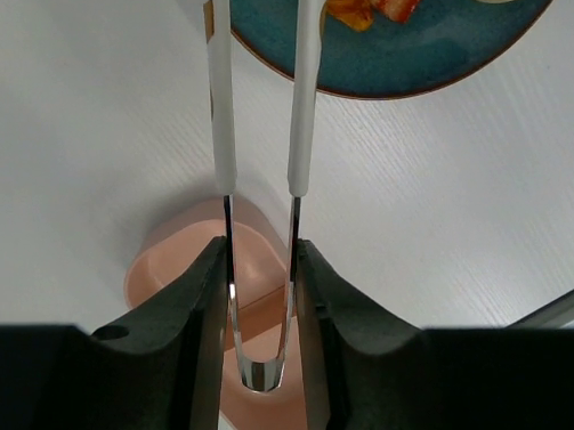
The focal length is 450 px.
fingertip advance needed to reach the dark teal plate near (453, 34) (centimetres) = 15
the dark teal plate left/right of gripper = right
